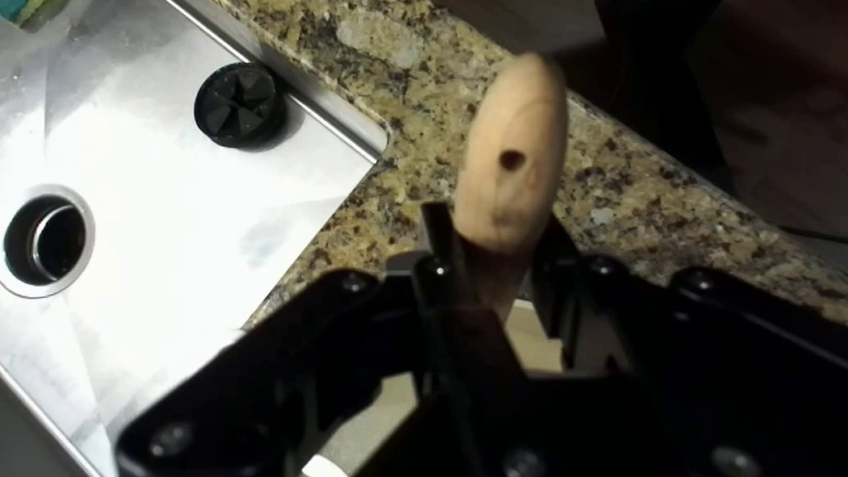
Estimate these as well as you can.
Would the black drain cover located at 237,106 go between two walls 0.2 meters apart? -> Yes.
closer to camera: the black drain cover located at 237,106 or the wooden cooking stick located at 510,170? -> The wooden cooking stick.
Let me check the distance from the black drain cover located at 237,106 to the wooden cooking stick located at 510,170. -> 45.2 centimeters.
